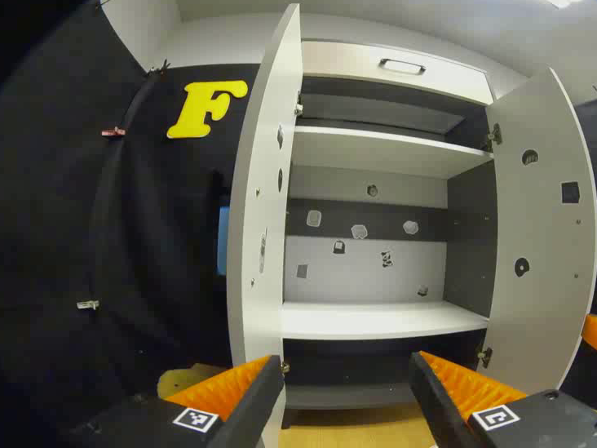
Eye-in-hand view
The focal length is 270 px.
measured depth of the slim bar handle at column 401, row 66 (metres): 0.529
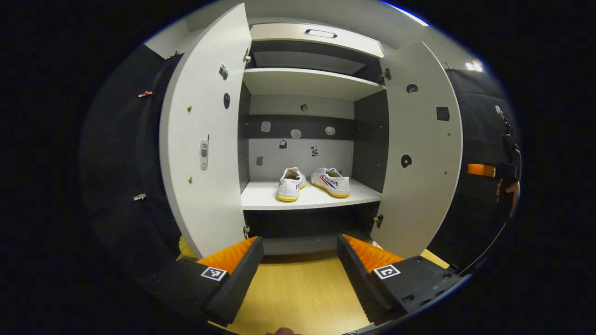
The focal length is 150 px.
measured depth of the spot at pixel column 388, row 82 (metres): 0.356
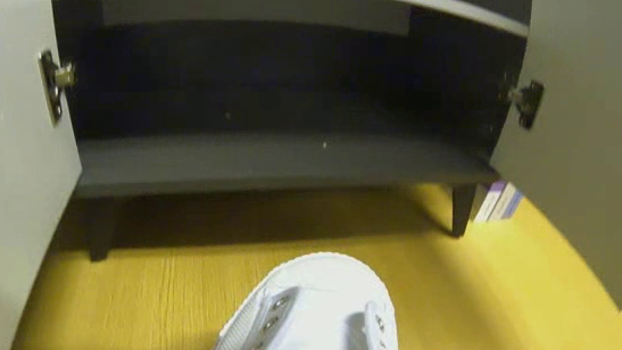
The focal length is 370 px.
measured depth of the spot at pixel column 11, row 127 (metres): 0.154
